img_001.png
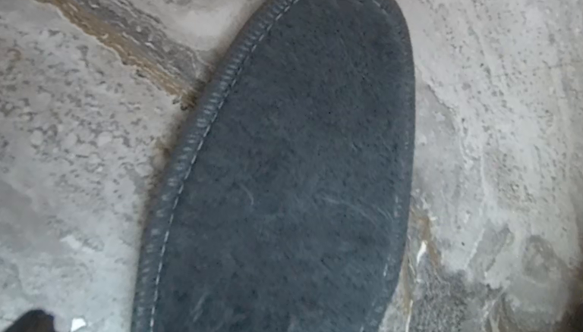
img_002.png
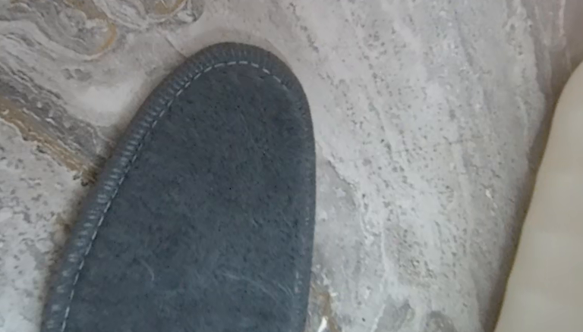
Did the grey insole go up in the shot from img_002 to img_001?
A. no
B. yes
B
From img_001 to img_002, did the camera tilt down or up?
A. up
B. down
A
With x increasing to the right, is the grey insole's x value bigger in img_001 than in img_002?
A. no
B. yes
B
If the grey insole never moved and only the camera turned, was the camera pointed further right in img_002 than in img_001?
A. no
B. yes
B
